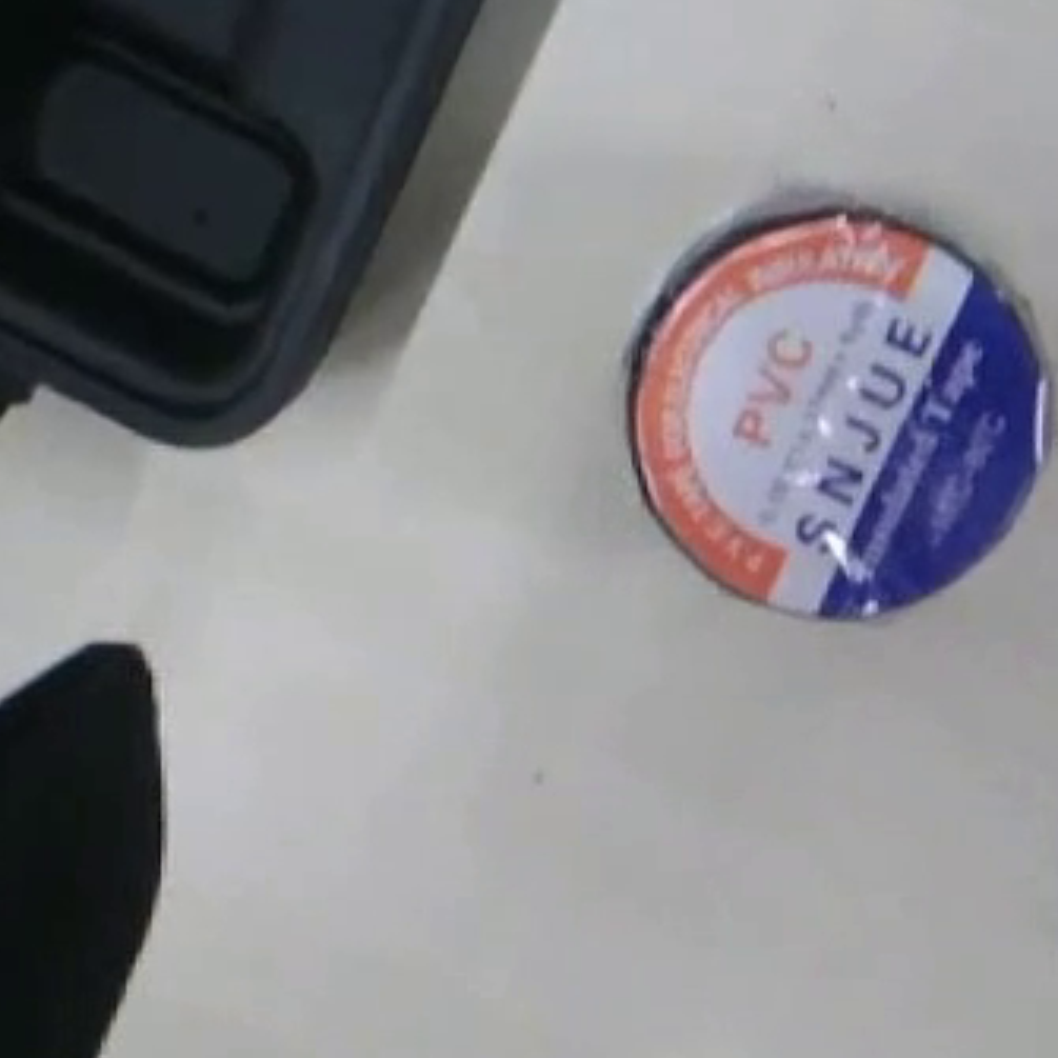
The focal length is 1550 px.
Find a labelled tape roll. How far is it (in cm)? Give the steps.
Location: (841, 415)
Endpoints: (652, 310), (1014, 516)
Span in the image = √((1014 − 652)² + (516 − 310)²) = 417 px
Real span ≈ 5.2 cm
Depth = focal length × real span ÷ span in the image = 1550 × 5.2 ÷ 417 = 19.3 cm
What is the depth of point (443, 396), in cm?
22.2
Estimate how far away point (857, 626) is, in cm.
22.0
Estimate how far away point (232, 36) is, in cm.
19.3
